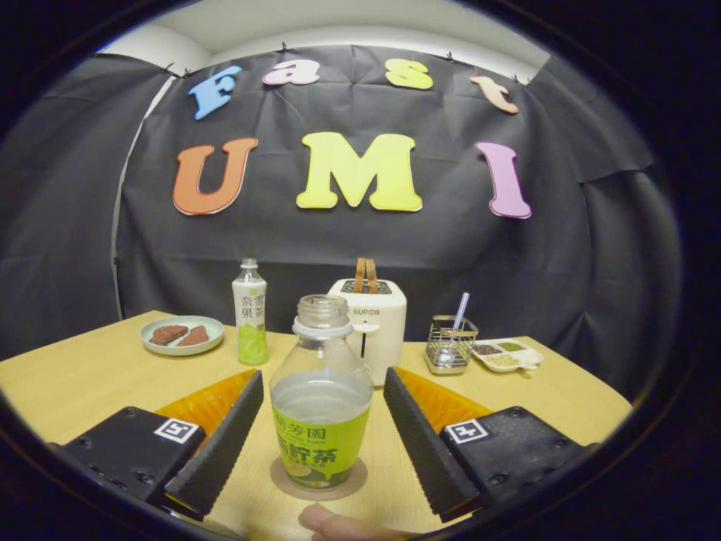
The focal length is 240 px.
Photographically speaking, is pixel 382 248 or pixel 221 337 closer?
pixel 221 337

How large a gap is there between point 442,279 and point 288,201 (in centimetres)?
47.0

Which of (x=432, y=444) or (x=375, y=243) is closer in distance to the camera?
(x=432, y=444)

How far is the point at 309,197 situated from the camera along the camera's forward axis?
23.90 inches

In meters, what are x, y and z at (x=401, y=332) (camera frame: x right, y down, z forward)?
(0.063, 0.104, 0.345)

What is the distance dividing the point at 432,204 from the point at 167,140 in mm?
1008

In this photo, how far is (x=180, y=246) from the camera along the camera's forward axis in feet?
1.932

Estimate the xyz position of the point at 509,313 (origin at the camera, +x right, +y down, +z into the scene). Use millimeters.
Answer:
(457, 143, 619)

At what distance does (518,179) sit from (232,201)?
34.78 inches

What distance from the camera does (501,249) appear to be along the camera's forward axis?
0.610 m

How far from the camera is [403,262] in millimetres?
612

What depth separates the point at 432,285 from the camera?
0.615m

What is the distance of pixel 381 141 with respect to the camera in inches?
24.05

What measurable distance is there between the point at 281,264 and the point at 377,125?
562 mm

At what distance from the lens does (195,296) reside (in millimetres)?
598

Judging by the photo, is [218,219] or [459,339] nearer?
[459,339]

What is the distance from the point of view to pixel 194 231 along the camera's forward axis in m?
0.591

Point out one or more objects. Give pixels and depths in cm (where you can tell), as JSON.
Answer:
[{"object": "small dish", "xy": [508, 355], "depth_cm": 42.2}, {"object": "plate", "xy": [182, 334], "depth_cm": 42.7}, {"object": "round coaster", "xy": [320, 492]}, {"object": "wire basket", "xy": [449, 346]}, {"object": "bottle", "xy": [321, 391], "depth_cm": 11.6}, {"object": "table", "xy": [87, 376]}]
